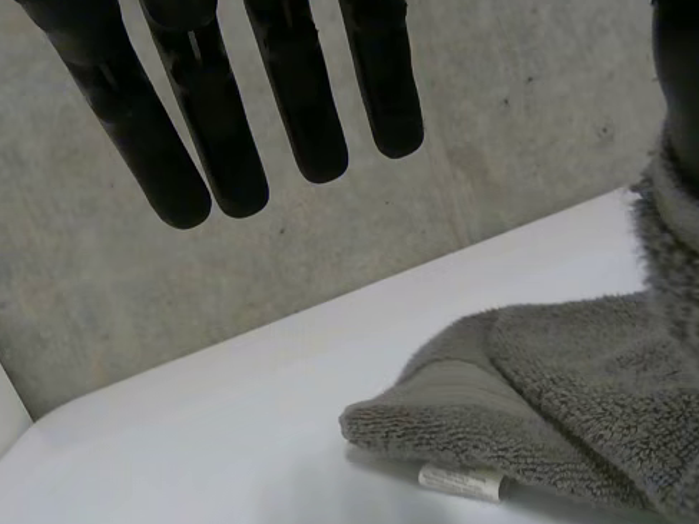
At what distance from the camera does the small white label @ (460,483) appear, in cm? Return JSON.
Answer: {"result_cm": 27.1}
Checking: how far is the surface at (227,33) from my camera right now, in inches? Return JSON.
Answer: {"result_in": 24.5}
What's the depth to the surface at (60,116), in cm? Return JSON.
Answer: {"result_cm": 62.0}
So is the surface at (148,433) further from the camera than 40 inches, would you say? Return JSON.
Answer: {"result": false}
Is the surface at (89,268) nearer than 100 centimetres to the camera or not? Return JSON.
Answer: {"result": true}
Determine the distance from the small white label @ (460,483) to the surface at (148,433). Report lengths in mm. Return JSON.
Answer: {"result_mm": 322}
